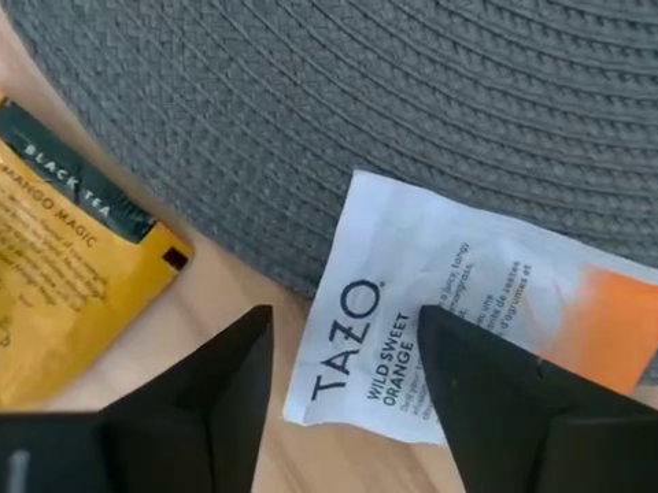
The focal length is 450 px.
- Distance from camera: which is greater, the surface at x=210, y=359 or the surface at x=553, y=110?
Options: the surface at x=553, y=110 | the surface at x=210, y=359
- the surface at x=553, y=110
- Is the surface at x=418, y=384 nearer than 7 centimetres to the camera or not?
Options: No | Yes
- No
- What distance is the surface at x=320, y=314 from the camera at?
Options: 10.6 centimetres | 16.8 centimetres | 4.2 centimetres | 6.7 centimetres
- 10.6 centimetres
- Estimate how far from the lens the surface at x=421, y=243 is.
Options: 46.1 centimetres | 21.8 centimetres | 4.9 centimetres | 10.3 centimetres
- 10.3 centimetres
- Find which of the surface at x=487, y=466 and the surface at x=417, y=293 lies farther from the camera.
Options: the surface at x=487, y=466 | the surface at x=417, y=293
- the surface at x=417, y=293
